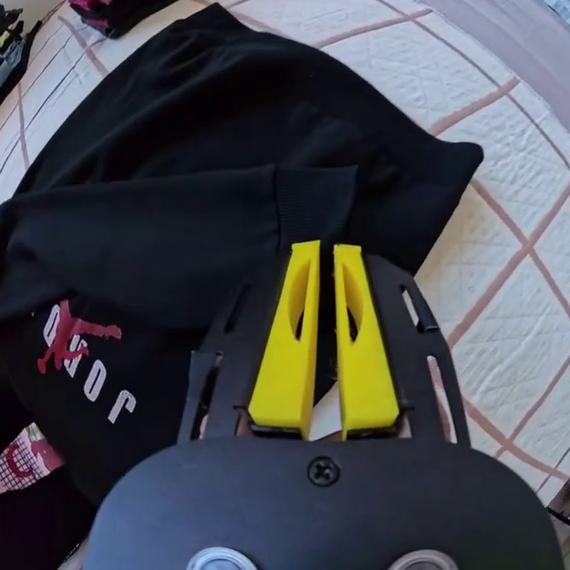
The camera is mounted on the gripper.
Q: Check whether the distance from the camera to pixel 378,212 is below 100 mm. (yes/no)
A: No.
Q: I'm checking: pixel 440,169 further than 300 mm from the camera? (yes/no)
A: No.
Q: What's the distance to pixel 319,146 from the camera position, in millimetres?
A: It's roughly 204 mm from the lens.
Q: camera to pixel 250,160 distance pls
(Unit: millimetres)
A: It's roughly 220 mm from the lens.
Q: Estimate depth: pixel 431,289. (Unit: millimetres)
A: Its depth is about 214 mm.
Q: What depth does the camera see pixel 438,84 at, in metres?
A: 0.212 m or so.
